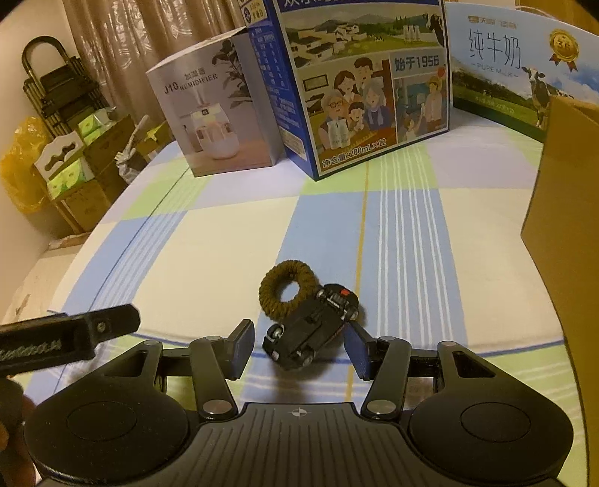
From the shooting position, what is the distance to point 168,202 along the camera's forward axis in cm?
36.0

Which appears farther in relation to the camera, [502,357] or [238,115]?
[238,115]

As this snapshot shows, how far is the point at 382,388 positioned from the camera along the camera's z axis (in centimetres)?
6.6

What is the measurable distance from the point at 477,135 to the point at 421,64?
0.452 ft

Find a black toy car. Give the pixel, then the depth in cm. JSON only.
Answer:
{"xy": [312, 327], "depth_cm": 16.1}

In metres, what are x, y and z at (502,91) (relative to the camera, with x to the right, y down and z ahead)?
(0.309, -0.254, 0.282)

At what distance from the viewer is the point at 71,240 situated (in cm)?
100.9

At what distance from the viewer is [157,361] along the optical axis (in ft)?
0.241

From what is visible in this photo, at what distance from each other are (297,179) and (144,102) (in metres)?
1.538

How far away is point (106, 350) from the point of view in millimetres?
213

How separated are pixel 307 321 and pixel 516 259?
0.174m

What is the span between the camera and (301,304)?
17.3cm

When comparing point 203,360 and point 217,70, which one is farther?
point 217,70

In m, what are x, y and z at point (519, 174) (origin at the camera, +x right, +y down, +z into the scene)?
(0.256, -0.099, 0.239)

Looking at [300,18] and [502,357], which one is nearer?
[502,357]

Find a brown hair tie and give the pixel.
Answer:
(286,286)

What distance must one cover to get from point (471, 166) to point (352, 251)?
18.9 cm

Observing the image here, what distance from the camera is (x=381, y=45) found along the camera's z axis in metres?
0.219

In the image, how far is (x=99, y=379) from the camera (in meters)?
0.056
